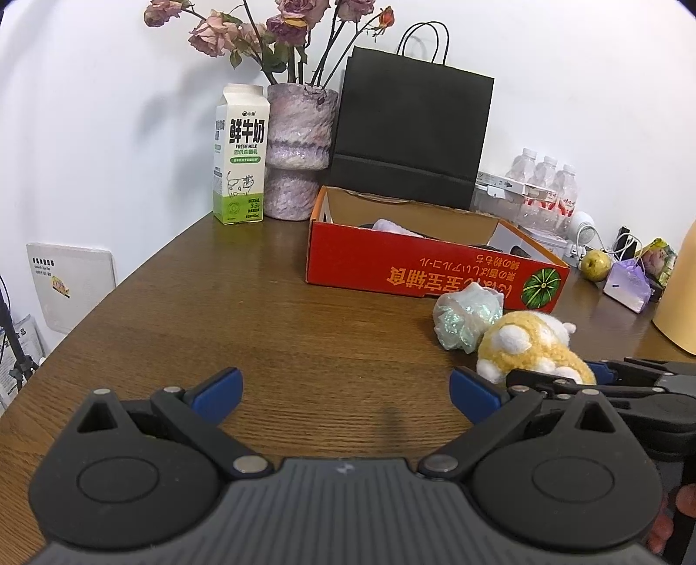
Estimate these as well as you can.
Does the gap between the lens and the black paper bag @ 413,130 exceed 30 inches? Nope
i need the depth for the open red cardboard box @ 430,270
[inches] Reply in plain English. The camera is separated from the open red cardboard box @ 430,270 by 13.5 inches.
Range to pixel 252,154, in inches? Reply in plain English. The camera's distance to pixel 252,154 comes out to 18.5 inches.
For this image, determine the depth of the shiny crumpled plastic bag @ 465,314. [inches] Reply in plain English. Looking through the camera, the shiny crumpled plastic bag @ 465,314 is about 9.7 inches away.
need distance the open red cardboard box @ 430,270 to the milk carton @ 239,157
[inches] Reply in plain English. A straight line from the open red cardboard box @ 430,270 to the milk carton @ 239,157 would be 13.3 inches long.
